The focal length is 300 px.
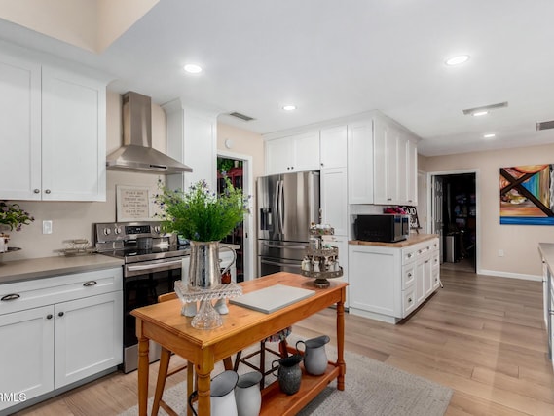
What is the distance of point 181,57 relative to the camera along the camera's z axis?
233 centimetres

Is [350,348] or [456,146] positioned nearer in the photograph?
[350,348]

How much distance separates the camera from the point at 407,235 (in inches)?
163

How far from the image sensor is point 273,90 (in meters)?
2.98

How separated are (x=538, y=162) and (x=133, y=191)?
668cm

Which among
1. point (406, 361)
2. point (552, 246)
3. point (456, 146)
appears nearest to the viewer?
point (406, 361)

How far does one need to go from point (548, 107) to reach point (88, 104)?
486cm

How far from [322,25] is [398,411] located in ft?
8.36

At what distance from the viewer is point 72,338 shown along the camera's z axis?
214 centimetres

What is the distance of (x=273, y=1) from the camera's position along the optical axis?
67.9 inches

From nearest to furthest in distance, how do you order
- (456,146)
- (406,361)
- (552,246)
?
(406,361) → (552,246) → (456,146)

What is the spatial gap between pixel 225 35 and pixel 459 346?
11.1ft

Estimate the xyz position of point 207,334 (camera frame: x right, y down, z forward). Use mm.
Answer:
(-298, 542, 1291)

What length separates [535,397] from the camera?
2.16 meters

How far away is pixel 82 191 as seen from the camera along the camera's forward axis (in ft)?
8.12

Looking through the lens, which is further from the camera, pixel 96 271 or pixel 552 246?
pixel 552 246

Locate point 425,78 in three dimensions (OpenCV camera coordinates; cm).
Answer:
(134, -117, 277)

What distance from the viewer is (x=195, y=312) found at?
1.50m

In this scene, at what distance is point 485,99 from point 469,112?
1.51 feet

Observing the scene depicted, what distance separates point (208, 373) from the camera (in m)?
1.24

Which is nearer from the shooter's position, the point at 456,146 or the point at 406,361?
the point at 406,361

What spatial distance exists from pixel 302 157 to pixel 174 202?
3132 mm

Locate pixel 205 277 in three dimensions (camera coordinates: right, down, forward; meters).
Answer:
(-0.33, 0.32, 1.38)
